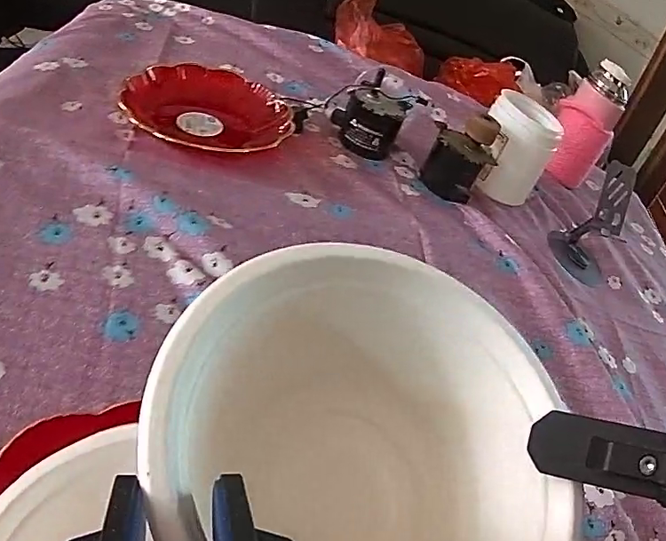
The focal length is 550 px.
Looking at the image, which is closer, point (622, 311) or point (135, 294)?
point (135, 294)

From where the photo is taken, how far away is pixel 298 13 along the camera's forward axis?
1.404 m

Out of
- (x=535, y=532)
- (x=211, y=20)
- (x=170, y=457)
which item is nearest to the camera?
(x=170, y=457)

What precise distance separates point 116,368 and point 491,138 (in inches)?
16.40

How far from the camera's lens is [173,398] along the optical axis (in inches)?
4.80

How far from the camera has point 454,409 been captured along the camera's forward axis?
17.9 cm

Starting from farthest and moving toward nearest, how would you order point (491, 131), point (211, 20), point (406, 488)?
point (211, 20), point (491, 131), point (406, 488)

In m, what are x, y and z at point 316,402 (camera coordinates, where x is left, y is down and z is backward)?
(0.005, 0.042, -0.170)

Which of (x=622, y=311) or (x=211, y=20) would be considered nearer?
(x=622, y=311)

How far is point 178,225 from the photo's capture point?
1.241ft

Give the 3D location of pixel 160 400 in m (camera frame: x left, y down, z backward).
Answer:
(0.040, 0.030, -0.119)

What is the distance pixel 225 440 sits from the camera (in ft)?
0.473

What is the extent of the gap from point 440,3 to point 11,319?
151.0 centimetres

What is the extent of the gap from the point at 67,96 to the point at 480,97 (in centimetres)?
101.3

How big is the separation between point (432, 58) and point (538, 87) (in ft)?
0.972

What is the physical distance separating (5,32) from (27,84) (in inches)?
42.49

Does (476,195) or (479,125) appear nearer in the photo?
(479,125)

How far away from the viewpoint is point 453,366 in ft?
0.596

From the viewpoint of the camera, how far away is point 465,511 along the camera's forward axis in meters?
0.164

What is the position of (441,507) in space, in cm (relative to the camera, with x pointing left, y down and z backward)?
(-4.0, 7.6, -16.7)

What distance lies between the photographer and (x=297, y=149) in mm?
517

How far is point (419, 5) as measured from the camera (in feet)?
4.719

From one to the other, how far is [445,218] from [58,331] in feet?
1.207
